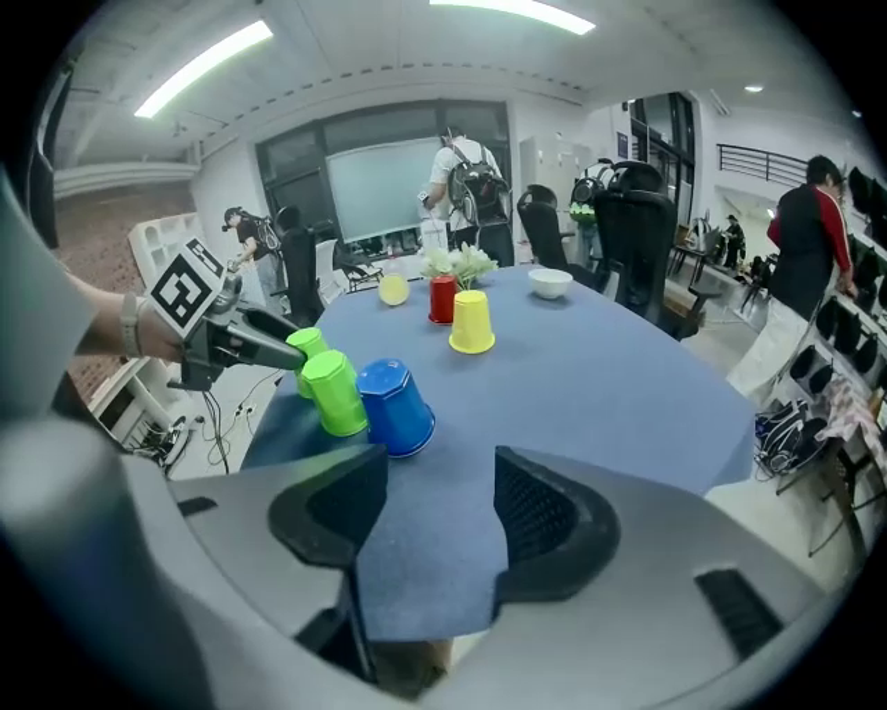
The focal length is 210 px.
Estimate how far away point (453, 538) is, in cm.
12.8
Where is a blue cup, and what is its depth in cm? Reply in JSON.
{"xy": [402, 420], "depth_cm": 17.8}
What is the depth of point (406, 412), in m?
0.178
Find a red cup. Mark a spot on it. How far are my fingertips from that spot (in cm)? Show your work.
Where the fingertips would meet: pixel (429, 446), depth ≈ 10.7 cm
Red cup: pixel (441, 284), depth ≈ 37.1 cm
Forward = object depth - fingertip depth = 37.1 - 10.7 = 26.4 cm
Right of the fingertips ≈ 0.4 cm
Down from the fingertips ≈ -16.7 cm
Straight-line distance = √(forward² + right² + down²) = √(26.4² + 0.4² + (-16.7)²) = 31.2 cm
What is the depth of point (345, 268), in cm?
222.0
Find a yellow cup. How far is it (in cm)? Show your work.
Position in the image: (473, 336)
Edges: (453, 321), (489, 321)
Size in pixels = 489 - 453 = 36 px
True size ≈ 5.4 cm
Depth = focal length · true size / size in pixels = 210 · 5.4 / 36 = 31.5 cm
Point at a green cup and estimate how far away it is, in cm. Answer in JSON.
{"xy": [330, 377], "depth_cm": 19.1}
